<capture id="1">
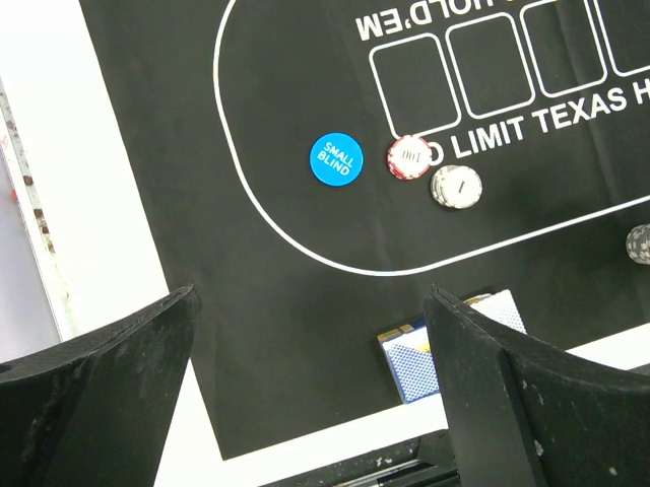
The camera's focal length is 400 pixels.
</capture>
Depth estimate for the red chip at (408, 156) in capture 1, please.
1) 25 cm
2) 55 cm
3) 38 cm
3
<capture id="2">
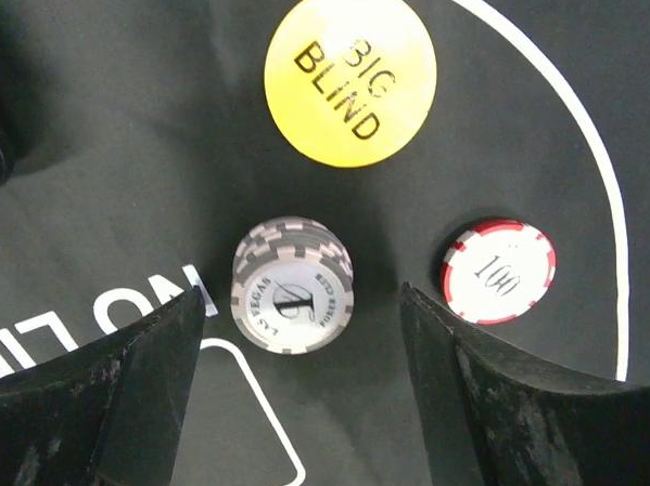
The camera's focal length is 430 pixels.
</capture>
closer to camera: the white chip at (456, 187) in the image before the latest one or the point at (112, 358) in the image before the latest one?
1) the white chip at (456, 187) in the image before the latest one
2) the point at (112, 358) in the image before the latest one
2
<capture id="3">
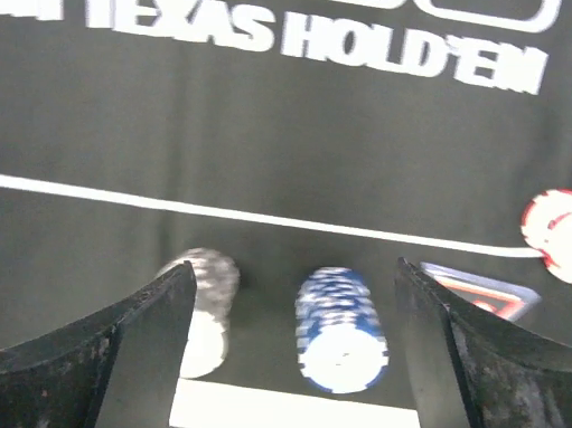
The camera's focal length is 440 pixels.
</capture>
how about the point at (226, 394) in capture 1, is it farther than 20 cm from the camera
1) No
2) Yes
2
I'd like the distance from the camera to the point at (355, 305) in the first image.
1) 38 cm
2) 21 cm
1
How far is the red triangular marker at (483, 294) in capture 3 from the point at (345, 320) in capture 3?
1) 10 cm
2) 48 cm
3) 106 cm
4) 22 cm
1
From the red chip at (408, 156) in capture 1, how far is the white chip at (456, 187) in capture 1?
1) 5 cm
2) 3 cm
1
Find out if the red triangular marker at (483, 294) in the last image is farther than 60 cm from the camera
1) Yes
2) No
2
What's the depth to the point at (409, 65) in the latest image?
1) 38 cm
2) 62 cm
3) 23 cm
3
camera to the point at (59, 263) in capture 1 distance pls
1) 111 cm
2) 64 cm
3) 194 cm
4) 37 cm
4
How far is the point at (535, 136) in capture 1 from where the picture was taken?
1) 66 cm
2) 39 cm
2
